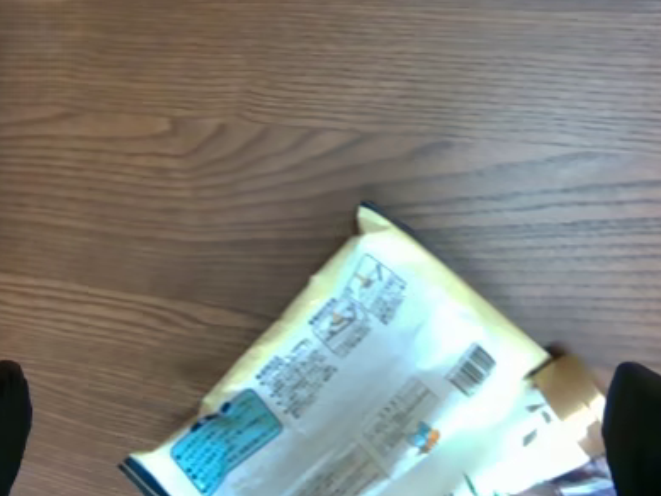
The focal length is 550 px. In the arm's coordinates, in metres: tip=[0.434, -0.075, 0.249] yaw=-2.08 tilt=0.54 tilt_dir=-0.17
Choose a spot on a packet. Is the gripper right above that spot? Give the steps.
Packet: pixel (395, 400)
Where the gripper would land: (382, 278)
Offset right in the picture ≈ 0.007 m
Offset up in the picture ≈ -0.065 m
Picture right, in the arm's axes = (cos(yaw), sin(yaw)) = (cos(-2.08), sin(-2.08)) = (-0.487, -0.873)
Picture up, in the arm's axes = (-sin(yaw), cos(yaw)) = (0.873, -0.487)
Move = offset right · picture right + offset up · picture up = 0.007 · (-0.487, -0.873) + (-0.065) · (0.873, -0.487) = (-0.060, 0.026) m
New position = tip + move = (0.434, -0.075) + (-0.060, 0.026) = (0.374, -0.049) m
Length of the move = √((-0.060)² + 0.026²) = 0.065 m
Lined up (within 0.02 m)? 0.065 ≥ 0.02, so no
